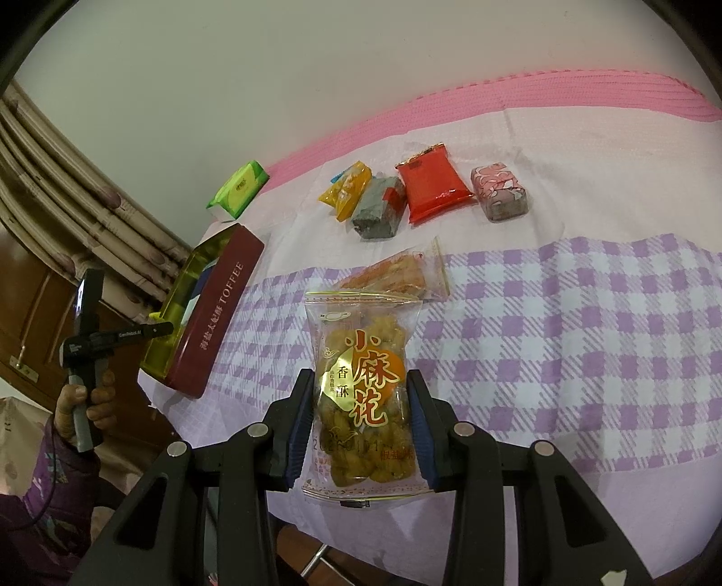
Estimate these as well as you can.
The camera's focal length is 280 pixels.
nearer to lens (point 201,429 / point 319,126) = point 201,429
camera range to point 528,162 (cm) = 20
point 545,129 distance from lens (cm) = 20
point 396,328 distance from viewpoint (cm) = 13
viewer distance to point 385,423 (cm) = 10
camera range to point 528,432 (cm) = 11
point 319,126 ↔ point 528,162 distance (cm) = 46
